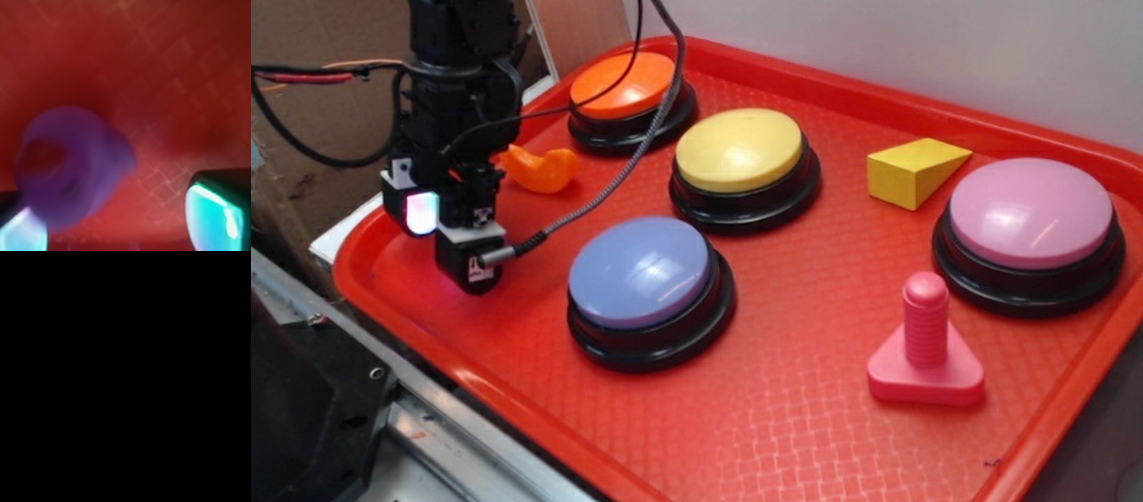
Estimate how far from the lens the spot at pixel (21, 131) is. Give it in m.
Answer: 0.061 metres
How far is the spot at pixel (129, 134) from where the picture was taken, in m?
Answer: 0.067 metres
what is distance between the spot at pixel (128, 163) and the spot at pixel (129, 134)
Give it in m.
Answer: 0.012 metres
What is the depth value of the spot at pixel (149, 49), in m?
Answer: 0.057 metres
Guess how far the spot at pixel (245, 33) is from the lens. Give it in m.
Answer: 0.059 metres
